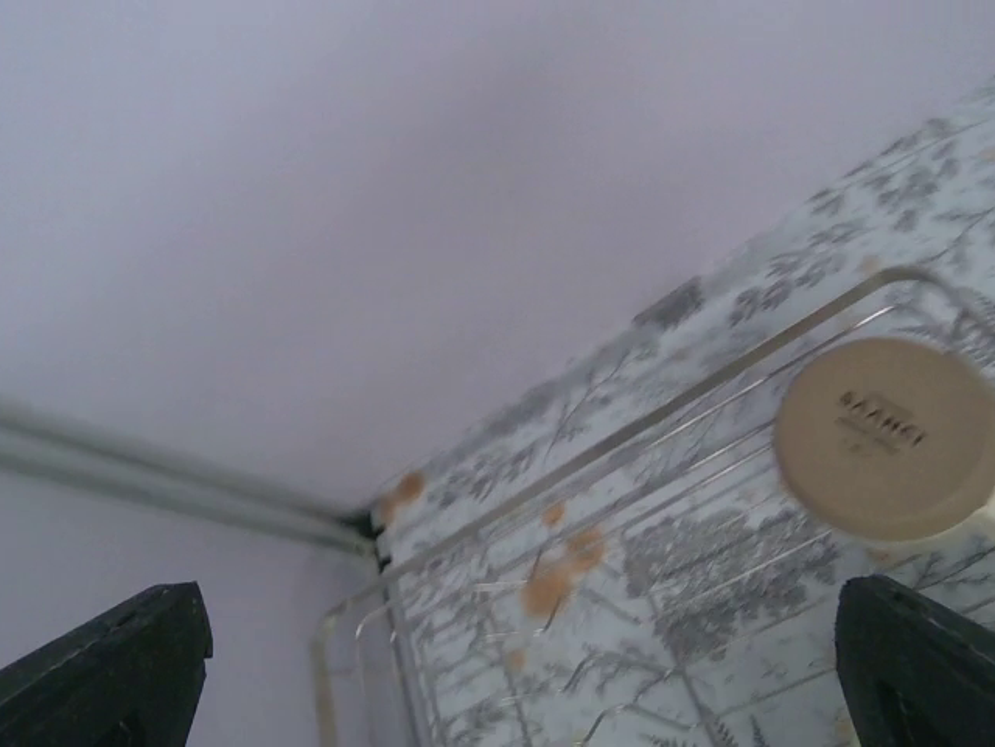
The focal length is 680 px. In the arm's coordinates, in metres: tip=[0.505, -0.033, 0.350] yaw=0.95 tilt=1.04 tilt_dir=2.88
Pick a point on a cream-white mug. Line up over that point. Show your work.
Cream-white mug: at (888, 434)
Going straight down, the gripper lands at: (864, 703)
Offset right in the image ≈ 0.048 m
Offset up in the image ≈ 0.100 m
Image right, in the arm's axes = (cos(yaw), sin(yaw)) = (cos(0.95), sin(0.95)) = (0.582, 0.813)
Image up, in the arm's axes = (-sin(yaw), cos(yaw)) = (-0.813, 0.582)
Move = offset right * image right + offset up * image up = 0.048 * (0.582, 0.813) + 0.100 * (-0.813, 0.582) = (-0.053, 0.097) m
Target = tip + move = (0.505, -0.033) + (-0.053, 0.097) = (0.452, 0.064) m
Distance to move = sqrt((-0.053)^2 + 0.097^2) = 0.111 m
Lined up to begin with (within 0.02 m)? 0.111 >= 0.02, so no
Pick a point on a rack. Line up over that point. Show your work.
Rack: at (673, 654)
Going straight down, the gripper lands at: (864, 703)
Offset right in the image ≈ -0.099 m
Offset up in the image ≈ 0.030 m
Image right, in the arm's axes = (cos(yaw), sin(yaw)) = (cos(0.95), sin(0.95)) = (0.582, 0.813)
Image up, in the arm's axes = (-sin(yaw), cos(yaw)) = (-0.813, 0.582)
Move = offset right * image right + offset up * image up = -0.099 * (0.582, 0.813) + 0.030 * (-0.813, 0.582) = (-0.082, -0.063) m
Target = tip + move = (0.505, -0.033) + (-0.082, -0.063) = (0.423, -0.096) m
Distance to move = sqrt((-0.082)^2 + (-0.063)^2) = 0.103 m
Lined up to begin with (within 0.02 m)? 0.103 >= 0.02, so no
